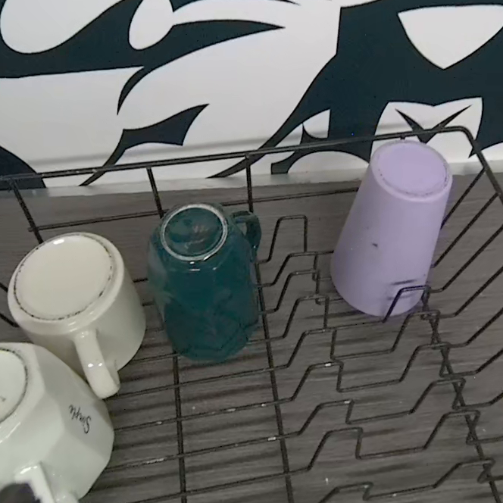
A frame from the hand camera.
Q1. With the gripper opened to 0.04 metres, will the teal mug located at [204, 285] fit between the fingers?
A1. no

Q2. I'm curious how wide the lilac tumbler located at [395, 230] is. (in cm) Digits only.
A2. 7

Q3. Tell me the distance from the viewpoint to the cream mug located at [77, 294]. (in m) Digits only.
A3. 0.35

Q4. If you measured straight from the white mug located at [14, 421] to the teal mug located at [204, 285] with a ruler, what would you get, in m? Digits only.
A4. 0.13

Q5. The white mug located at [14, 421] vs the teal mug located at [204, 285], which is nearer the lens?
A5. white mug

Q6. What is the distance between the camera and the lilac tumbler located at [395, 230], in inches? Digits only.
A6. 15

